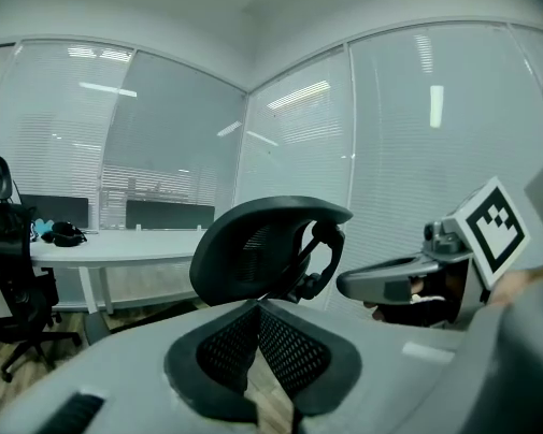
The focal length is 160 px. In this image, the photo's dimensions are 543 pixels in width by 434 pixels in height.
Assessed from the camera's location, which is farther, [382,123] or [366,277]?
[382,123]

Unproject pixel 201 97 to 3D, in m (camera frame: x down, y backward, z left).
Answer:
(-1.245, -1.366, 0.694)

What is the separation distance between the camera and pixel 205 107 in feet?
4.651

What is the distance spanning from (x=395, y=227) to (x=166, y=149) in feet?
5.844

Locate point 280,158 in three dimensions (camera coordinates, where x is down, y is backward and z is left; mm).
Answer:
(-493, -1326, -76)

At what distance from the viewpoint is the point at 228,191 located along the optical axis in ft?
5.690

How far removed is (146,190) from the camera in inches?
45.57

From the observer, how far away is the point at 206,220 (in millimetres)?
1570

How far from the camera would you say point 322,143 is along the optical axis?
1067 mm

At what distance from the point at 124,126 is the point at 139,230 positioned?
906mm

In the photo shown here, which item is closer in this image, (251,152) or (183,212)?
(183,212)

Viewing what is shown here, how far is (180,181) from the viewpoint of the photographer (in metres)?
1.356

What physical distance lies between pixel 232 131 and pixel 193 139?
48.1 cm

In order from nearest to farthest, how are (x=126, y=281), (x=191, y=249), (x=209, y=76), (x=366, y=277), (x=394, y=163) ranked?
(x=366, y=277), (x=394, y=163), (x=191, y=249), (x=126, y=281), (x=209, y=76)

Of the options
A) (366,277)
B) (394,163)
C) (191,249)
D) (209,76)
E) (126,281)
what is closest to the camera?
(366,277)

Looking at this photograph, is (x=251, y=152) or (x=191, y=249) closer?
(x=191, y=249)

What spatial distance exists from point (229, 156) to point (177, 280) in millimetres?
1468

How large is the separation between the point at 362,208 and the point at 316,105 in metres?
0.852

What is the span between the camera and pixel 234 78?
1.543 metres

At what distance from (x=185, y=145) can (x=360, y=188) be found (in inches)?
58.79

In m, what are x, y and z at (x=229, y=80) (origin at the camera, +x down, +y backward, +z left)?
(-1.575, -1.503, 0.447)

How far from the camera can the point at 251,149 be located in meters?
1.612

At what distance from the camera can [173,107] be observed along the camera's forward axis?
1.200m
